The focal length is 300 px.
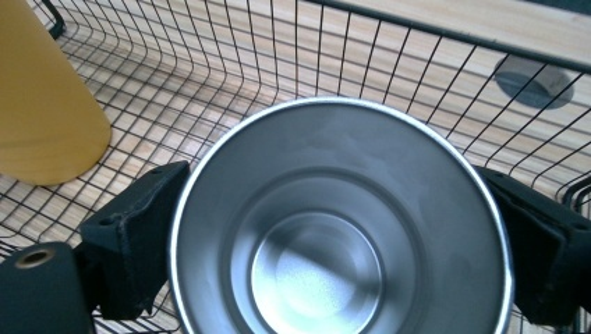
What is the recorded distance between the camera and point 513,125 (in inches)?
7.33

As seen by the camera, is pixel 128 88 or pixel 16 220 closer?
pixel 16 220

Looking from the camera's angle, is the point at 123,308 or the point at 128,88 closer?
the point at 123,308

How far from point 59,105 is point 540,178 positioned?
253 millimetres

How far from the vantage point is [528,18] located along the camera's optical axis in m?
0.231

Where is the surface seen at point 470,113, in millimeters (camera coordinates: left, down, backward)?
(-111, -34, -191)

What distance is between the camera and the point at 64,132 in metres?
0.150

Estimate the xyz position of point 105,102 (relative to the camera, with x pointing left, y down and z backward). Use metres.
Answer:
(0.128, -0.044, -0.203)

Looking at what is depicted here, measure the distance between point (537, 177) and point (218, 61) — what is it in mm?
213

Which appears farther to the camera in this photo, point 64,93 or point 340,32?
point 340,32

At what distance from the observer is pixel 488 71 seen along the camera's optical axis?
0.208 meters

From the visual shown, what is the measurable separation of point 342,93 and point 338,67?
23 mm

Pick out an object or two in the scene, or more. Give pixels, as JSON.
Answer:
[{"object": "round stainless-steel cup", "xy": [338, 223]}]

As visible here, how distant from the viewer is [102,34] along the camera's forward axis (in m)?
0.234

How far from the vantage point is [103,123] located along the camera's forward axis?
0.587 ft

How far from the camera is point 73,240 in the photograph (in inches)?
6.21

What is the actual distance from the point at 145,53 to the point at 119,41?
0.027 meters

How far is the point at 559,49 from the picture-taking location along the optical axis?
215 mm
